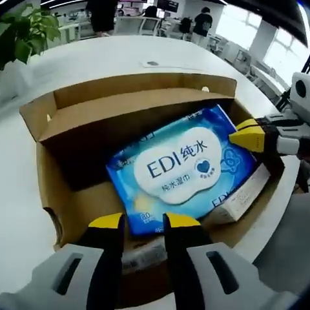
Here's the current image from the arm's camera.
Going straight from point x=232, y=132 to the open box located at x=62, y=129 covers 193 millimetres.
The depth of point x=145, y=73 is 256 millimetres.
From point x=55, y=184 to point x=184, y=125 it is 157 millimetres.
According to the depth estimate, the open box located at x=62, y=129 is 107 millimetres from the camera.
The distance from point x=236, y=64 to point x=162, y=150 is 5392 millimetres.
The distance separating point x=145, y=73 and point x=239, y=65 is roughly 5171 millimetres.
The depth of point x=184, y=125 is 164 millimetres.
